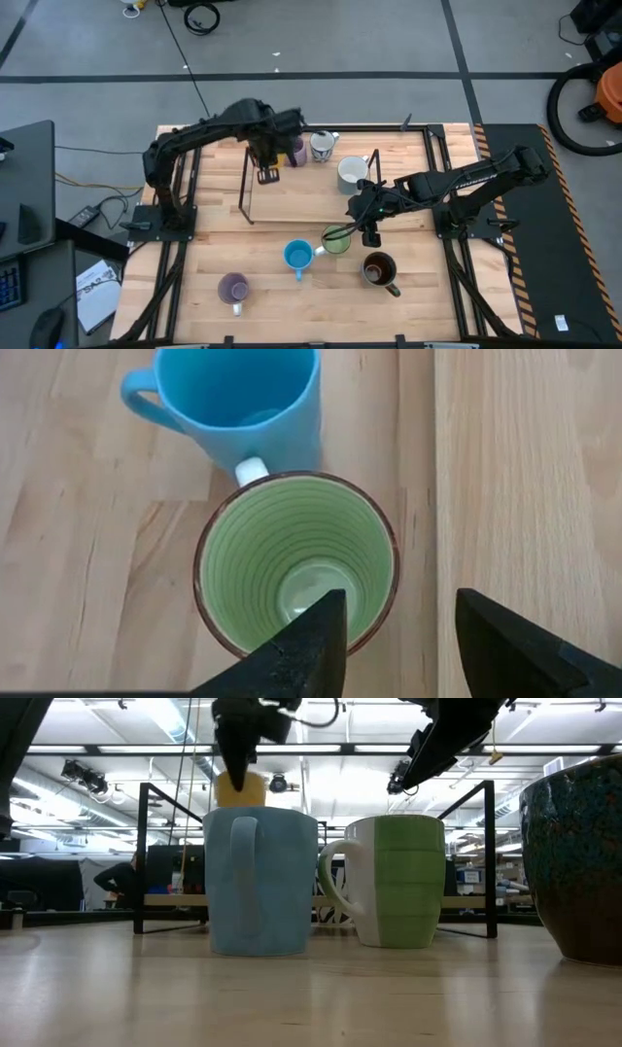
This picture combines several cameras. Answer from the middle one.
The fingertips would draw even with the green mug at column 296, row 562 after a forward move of 13.8 centimetres.
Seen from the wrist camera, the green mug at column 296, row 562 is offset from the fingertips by 5.5 centimetres to the left.
